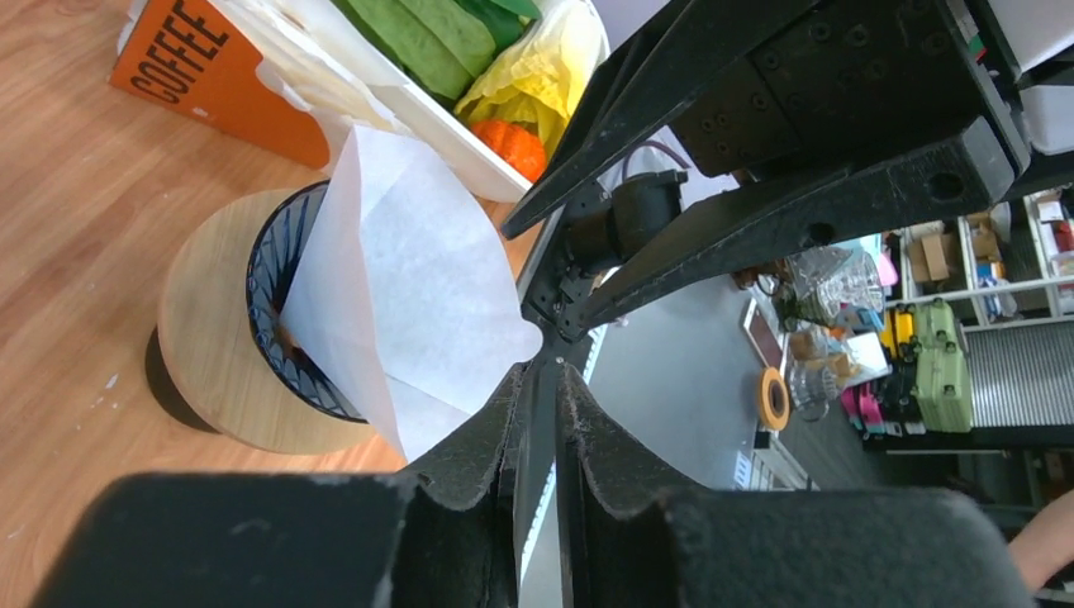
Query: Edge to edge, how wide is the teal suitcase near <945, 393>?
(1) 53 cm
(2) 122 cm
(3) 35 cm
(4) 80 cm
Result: (3) 35 cm
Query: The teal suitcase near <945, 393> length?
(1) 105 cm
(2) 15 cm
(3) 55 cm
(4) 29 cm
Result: (3) 55 cm
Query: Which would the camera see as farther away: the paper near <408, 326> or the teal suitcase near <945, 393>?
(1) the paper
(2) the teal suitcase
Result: (2) the teal suitcase
